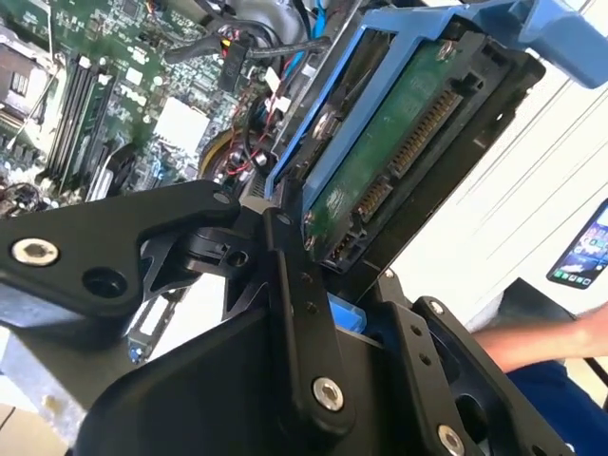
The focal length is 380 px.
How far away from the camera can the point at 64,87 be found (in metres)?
0.382

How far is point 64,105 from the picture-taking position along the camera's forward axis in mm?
391

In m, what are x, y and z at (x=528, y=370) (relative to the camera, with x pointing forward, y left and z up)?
(0.836, -0.508, -0.323)

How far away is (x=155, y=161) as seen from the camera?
0.418m

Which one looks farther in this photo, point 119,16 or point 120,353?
point 119,16

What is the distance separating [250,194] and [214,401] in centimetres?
31.3

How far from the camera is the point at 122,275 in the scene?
70mm

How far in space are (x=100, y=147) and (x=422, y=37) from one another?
1.317ft

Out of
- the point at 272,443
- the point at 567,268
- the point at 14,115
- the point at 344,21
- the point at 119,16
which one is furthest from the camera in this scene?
the point at 567,268

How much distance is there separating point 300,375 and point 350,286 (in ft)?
0.171

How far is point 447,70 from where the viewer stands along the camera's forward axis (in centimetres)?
9.4

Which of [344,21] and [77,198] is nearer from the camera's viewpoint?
[344,21]

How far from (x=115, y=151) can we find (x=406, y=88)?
38.8cm

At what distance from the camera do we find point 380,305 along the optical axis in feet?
0.356

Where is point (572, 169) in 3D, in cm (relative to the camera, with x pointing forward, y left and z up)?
(43.3, -31.4, 6.6)

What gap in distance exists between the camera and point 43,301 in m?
0.060

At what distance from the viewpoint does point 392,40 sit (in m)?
0.124

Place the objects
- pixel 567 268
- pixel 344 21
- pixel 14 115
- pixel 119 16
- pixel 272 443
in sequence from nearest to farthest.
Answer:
pixel 272 443 < pixel 344 21 < pixel 119 16 < pixel 14 115 < pixel 567 268

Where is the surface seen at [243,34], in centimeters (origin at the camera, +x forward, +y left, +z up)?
(35.4, 5.6, 18.1)

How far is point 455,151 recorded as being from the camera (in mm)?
97

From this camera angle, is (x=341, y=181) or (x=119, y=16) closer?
(x=341, y=181)

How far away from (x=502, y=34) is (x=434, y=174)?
0.118ft

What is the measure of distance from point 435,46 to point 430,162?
33 mm
